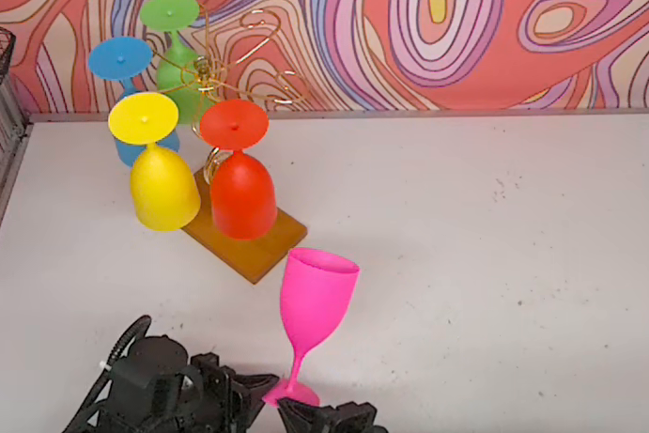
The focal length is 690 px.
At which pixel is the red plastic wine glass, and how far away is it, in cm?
(242, 203), 84.6 cm
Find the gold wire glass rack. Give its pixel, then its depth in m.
(206, 80), 0.838 m
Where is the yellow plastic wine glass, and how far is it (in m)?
(165, 193), 0.828 m
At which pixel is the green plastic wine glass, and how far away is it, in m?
(178, 74), 0.838 m
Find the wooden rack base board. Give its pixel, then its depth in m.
(255, 258), 1.027 m
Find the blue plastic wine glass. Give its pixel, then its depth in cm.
(122, 59), 82.4 cm
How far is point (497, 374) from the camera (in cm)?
92.8
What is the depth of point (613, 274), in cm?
105.1
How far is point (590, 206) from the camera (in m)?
1.12
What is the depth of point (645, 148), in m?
1.22
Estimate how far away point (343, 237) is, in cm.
108.0
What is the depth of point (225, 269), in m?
1.03
